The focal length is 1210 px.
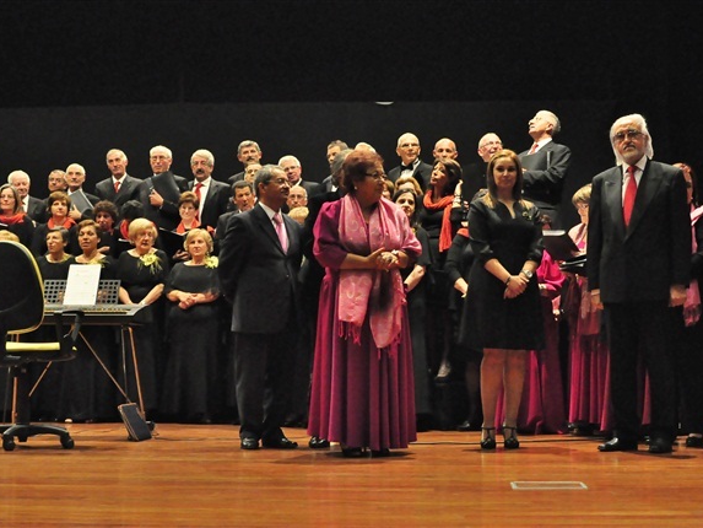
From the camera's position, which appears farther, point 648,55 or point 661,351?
point 648,55

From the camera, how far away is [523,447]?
5915 mm

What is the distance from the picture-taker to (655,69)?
1004 cm

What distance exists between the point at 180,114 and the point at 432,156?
89.0 inches

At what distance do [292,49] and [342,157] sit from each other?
4972 millimetres

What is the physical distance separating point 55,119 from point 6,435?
5.40 metres

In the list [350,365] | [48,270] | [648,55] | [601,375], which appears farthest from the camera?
[648,55]

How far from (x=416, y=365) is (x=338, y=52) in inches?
159

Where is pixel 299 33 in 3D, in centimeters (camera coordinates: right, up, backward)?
(-44, 198, -1047)

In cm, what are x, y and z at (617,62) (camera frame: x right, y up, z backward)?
(224, 170, -1011)

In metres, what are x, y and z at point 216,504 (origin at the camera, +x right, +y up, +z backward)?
(-0.43, -0.76, -3.88)

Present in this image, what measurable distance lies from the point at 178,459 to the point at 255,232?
1255 millimetres

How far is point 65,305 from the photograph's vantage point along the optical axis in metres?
6.65

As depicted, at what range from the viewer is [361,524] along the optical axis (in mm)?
3413

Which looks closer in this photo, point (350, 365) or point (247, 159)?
point (350, 365)

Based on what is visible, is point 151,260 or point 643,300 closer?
point 643,300

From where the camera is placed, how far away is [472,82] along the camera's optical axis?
34.0 ft

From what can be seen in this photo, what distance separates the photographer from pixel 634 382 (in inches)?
224

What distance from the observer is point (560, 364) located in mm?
7124

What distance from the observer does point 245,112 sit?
1077 cm

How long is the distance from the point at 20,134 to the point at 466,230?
18.4 ft

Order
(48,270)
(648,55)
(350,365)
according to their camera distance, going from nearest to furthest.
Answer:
(350,365) < (48,270) < (648,55)

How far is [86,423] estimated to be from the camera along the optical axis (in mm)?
8147
